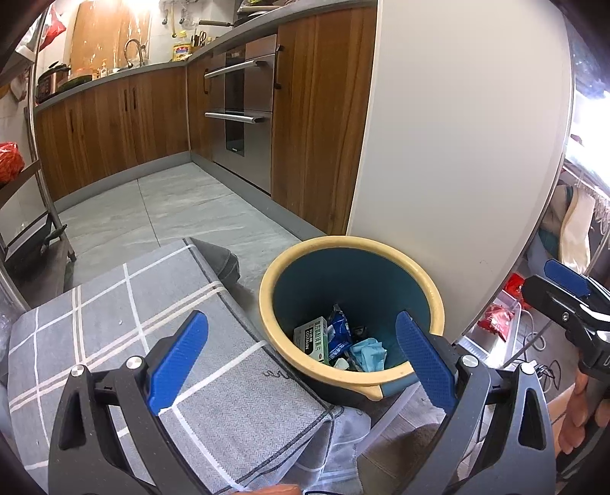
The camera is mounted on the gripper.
What is the depth value of the spot at pixel (336,303)? Tell me briefly. -> The spot at pixel (336,303) sits about 47.2 centimetres away.
What is the depth value of the spot at pixel (164,279)? Tell me briefly. -> The spot at pixel (164,279) sits about 33.6 centimetres away.
What is the depth value of the spot at pixel (476,286)? Tell me briefly. -> The spot at pixel (476,286) sits about 29.5 centimetres away.
